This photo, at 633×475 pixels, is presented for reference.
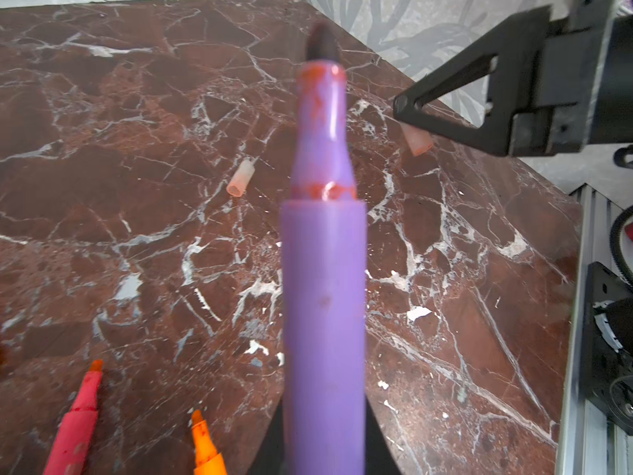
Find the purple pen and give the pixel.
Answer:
(323, 288)

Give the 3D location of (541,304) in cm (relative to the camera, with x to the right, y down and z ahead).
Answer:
(26.2, 7.3, 30.0)

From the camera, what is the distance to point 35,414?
0.157 meters

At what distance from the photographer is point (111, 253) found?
0.211 meters

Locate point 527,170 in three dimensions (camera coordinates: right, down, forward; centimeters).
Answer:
(37.1, -10.9, 45.3)

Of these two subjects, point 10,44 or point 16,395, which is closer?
point 16,395

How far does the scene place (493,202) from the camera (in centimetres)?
38.0

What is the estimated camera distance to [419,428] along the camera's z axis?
201 mm

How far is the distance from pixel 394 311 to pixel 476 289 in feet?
0.366

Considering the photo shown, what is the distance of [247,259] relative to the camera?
237 mm

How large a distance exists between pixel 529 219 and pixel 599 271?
101 mm

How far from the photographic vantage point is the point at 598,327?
0.943 feet

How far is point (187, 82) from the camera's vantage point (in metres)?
0.337

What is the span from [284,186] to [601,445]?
373mm

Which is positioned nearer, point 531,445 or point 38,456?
point 531,445

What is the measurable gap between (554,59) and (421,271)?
197 mm

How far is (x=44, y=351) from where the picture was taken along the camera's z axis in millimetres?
172

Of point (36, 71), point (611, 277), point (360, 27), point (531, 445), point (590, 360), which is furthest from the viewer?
point (360, 27)
